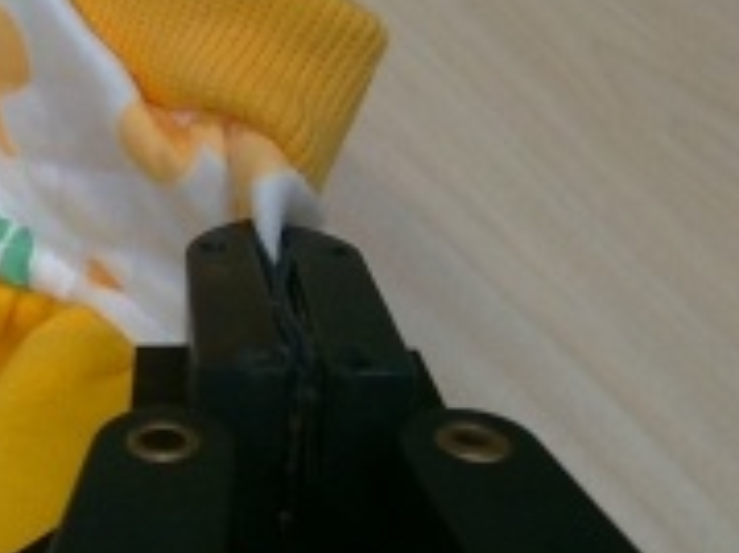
(1) Pixel (381, 489) closer than pixel (679, 158)?
Solution: yes
(2) For pixel (286, 30) and pixel (551, 68), whose distance to the camera is larger?
Solution: pixel (551, 68)
(3) Less than 110 millimetres between the lens and pixel (563, 220)?
Solution: no
(4) How far from the camera would you say pixel (6, 224) is, in millimetres?
Solution: roughly 131 millimetres
(5) Measure the straight-line distance from pixel (551, 68) to pixel (679, 158). Measure in millimetres.
Solution: roughly 35 millimetres
(6) Judging from the image, how far is pixel (563, 220) from pixel (732, 336), in millimetres?
Solution: roughly 42 millimetres
(7) Pixel (381, 489) and pixel (6, 224): distance, in millimetres?
Solution: roughly 81 millimetres
